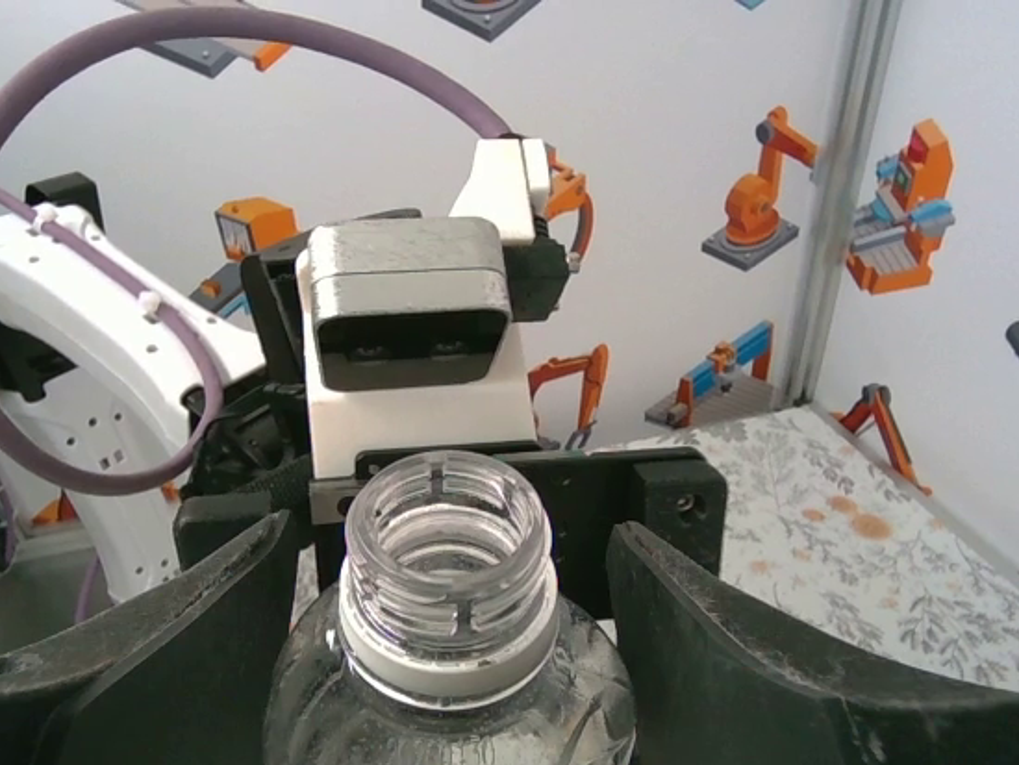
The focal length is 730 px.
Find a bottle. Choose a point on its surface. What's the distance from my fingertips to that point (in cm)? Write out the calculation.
Where the fingertips would meet: pixel (454, 535), depth ~ 14.9 cm
Bottle: pixel (452, 721), depth ~ 10.3 cm
Ahead = object depth - fingertip depth = 10.3 - 14.9 = -4.6 cm
Right of the fingertips ~ 0.0 cm
Down from the fingertips ~ 2.1 cm
Straight-line distance = sqrt(ahead**2 + right**2 + down**2) = sqrt((-4.6)**2 + 0.0**2 + 2.1**2) = 5.1 cm
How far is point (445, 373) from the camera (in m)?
0.18
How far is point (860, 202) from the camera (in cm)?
84.2
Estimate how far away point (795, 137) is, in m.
0.82
